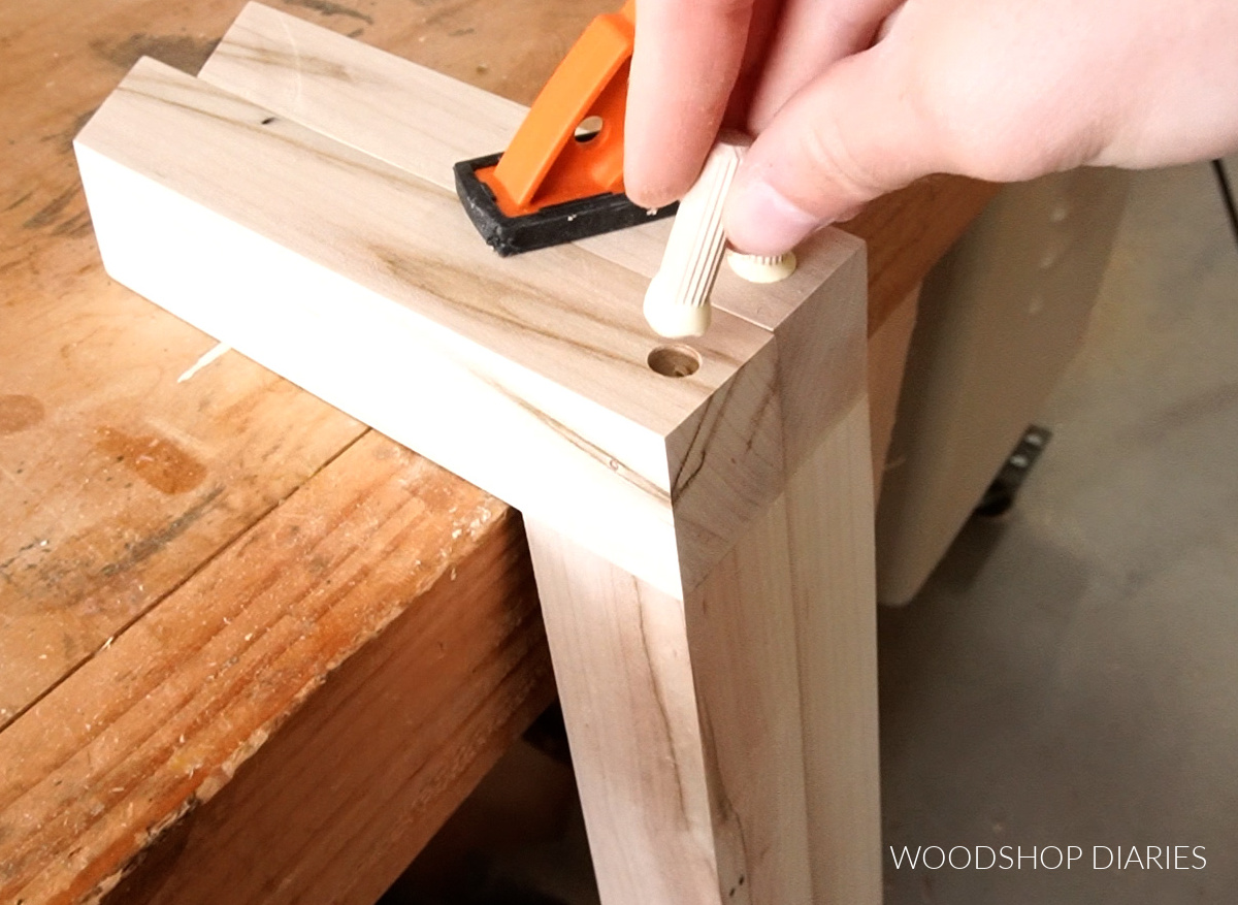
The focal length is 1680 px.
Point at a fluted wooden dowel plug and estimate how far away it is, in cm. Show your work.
Position in the image: (694, 249)
Endpoints: (668, 335), (729, 137)
Size in the image = √((729 - 668)² + (335 - 137)²) = 207 px
Actual size ≈ 3.7 cm
Depth = focal length · actual size / size in the image = 1680 · 3.7 / 207 = 30.0 cm
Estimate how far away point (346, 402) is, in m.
0.345
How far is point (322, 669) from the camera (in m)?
0.298
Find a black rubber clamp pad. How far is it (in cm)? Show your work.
Position in the image: (546, 218)
Endpoints: (462, 203), (673, 213)
Size in the image = √((673 - 462)² + (213 - 203)²) = 211 px
Actual size ≈ 4.2 cm
Depth = focal length · actual size / size in the image = 1680 · 4.2 / 211 = 33.4 cm
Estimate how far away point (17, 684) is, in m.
0.299
